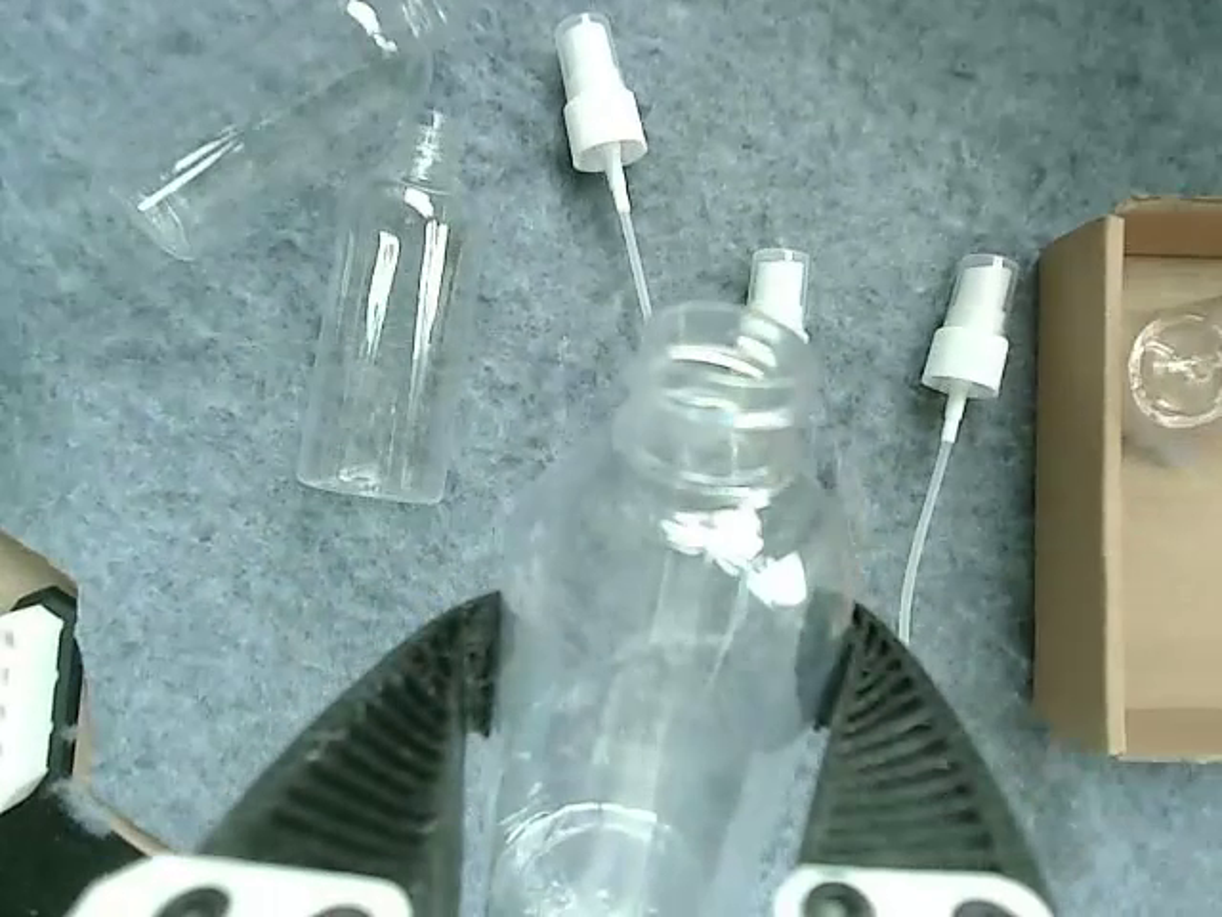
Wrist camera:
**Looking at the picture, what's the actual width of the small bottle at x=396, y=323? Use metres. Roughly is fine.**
0.04

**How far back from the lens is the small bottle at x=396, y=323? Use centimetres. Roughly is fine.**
27

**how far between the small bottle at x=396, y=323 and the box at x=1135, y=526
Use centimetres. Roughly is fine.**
24

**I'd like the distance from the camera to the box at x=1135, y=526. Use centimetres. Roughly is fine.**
27

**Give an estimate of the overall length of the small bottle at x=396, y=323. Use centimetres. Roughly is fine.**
12

